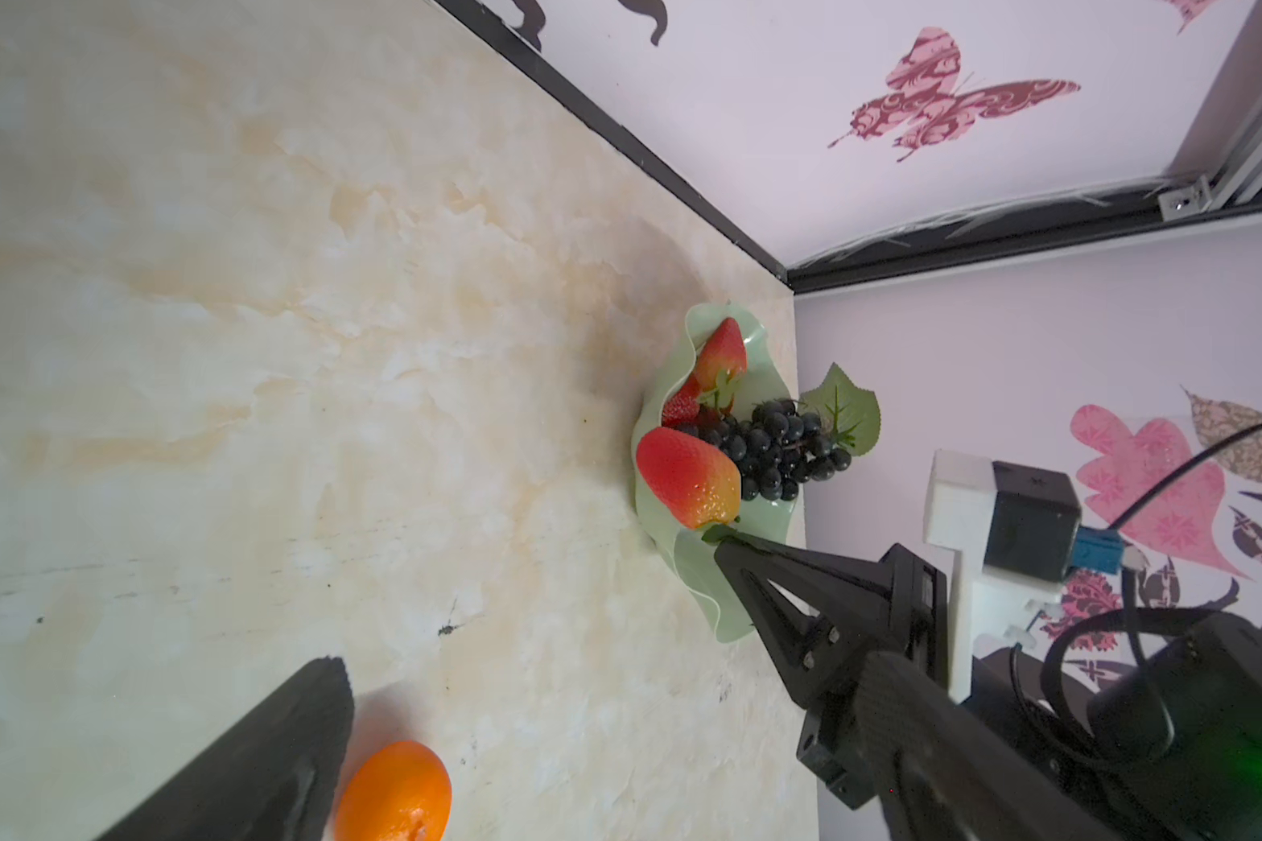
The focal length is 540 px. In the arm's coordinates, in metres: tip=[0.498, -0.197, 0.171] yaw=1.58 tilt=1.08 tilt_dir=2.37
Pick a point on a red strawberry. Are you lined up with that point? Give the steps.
Red strawberry: at (723, 356)
Where the gripper would land if lowered straight down: (230, 603)
Gap right in the image ≈ 0.261 m
Gap up in the image ≈ 0.125 m
Image right, in the arm's axes = (cos(yaw), sin(yaw)) = (cos(1.58), sin(1.58)) = (-0.009, 1.000)
Image up, in the arm's axes = (-sin(yaw), cos(yaw)) = (-1.000, -0.009)
Move = gap right × image right + gap up × image up = 0.261 × (-0.009, 1.000) + 0.125 × (-1.000, -0.009) = (-0.127, 0.260) m
Goal = tip + move = (0.498, -0.197) + (-0.127, 0.260) = (0.371, 0.063) m
Length of the move = √((-0.127)² + 0.260²) = 0.289 m
Lined up (within 0.02 m)? 0.289 ≥ 0.02, so no
